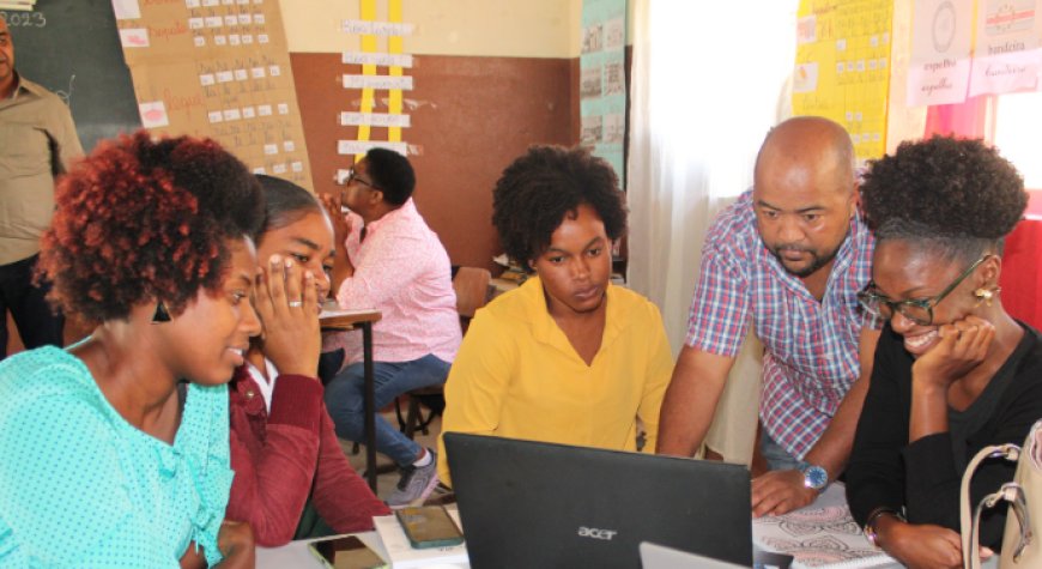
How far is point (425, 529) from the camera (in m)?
1.544
